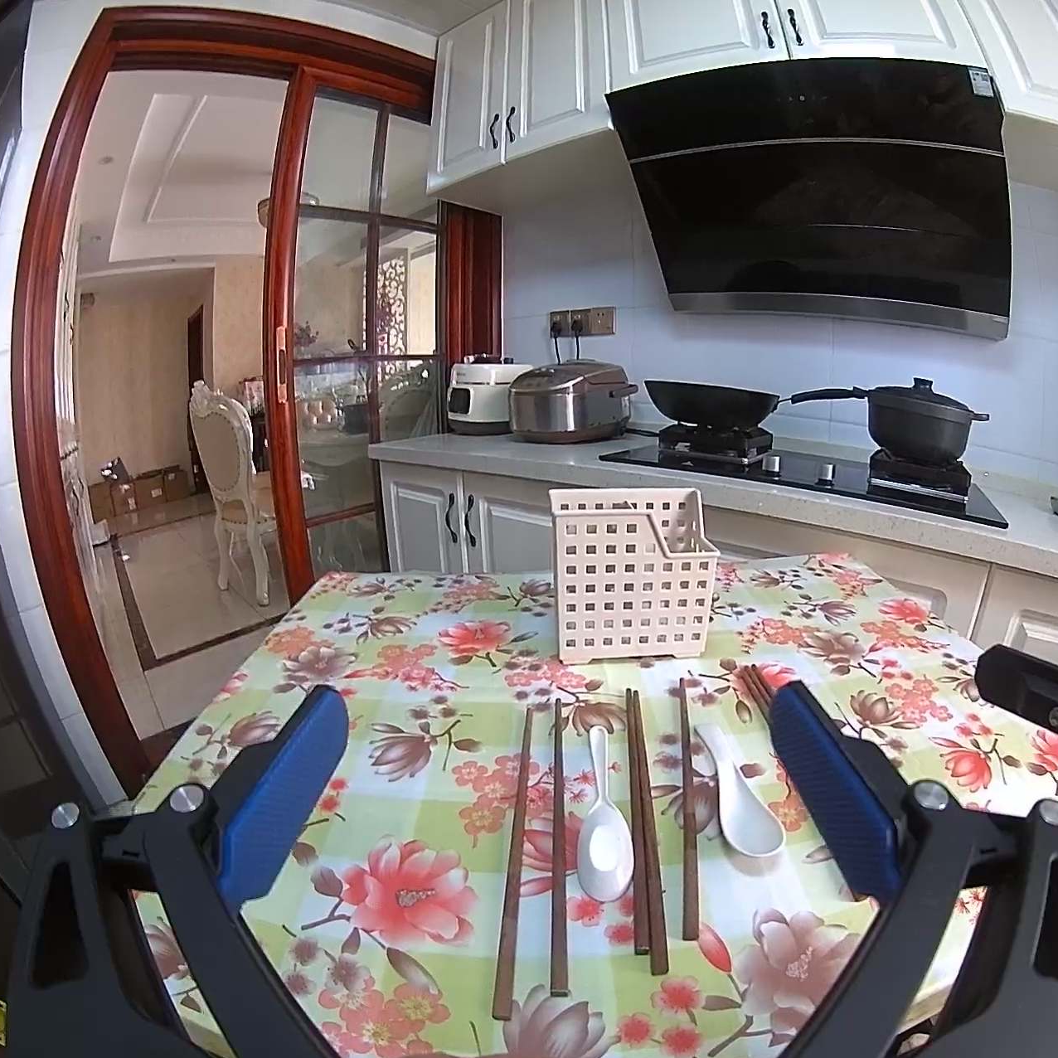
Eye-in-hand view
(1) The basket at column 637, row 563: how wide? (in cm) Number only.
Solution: 14.4
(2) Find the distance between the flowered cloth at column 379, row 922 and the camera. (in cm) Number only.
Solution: 20.7
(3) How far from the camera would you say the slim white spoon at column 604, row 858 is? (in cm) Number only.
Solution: 24.4
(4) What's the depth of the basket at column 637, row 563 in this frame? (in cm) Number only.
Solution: 43.8
